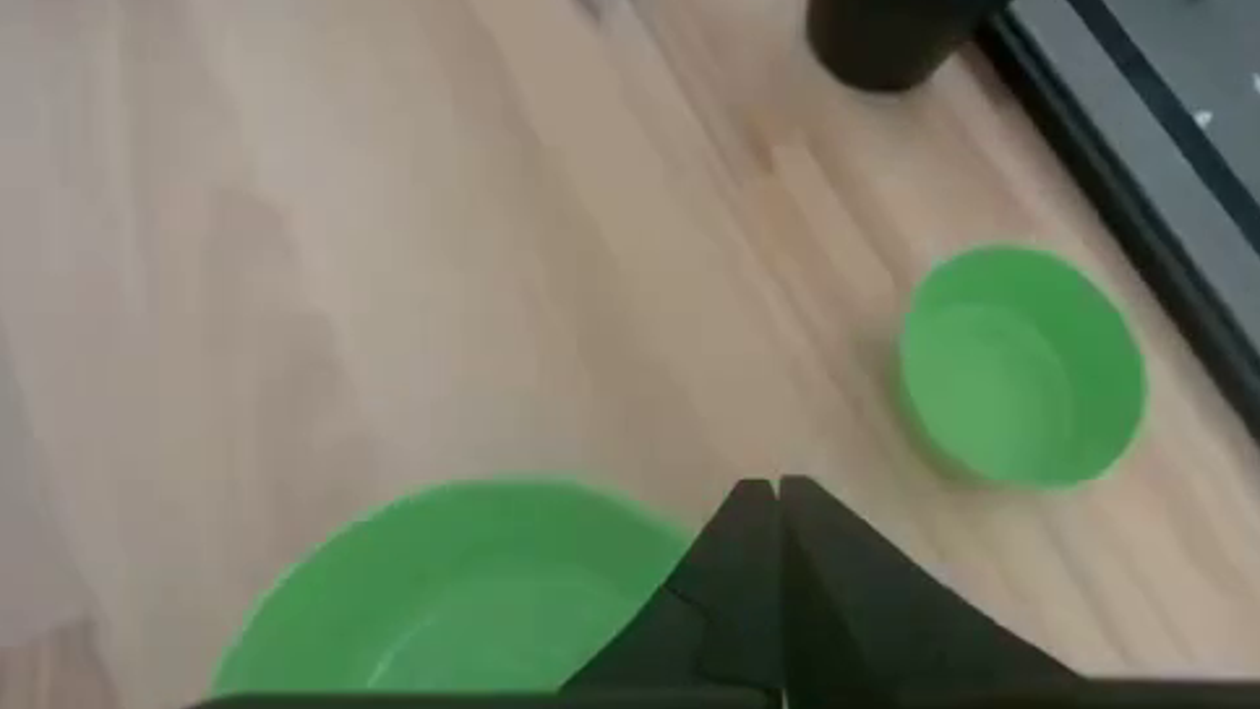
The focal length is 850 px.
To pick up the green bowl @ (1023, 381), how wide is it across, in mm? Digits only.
111
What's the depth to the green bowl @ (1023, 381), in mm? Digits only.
422
